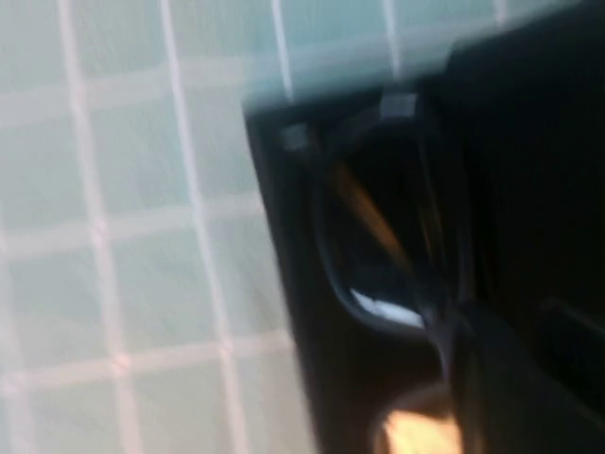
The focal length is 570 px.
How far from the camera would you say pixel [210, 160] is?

Somewhere near 231 millimetres.

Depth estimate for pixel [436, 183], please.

180 millimetres from the camera.

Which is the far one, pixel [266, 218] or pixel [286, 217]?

The farther one is pixel [266, 218].

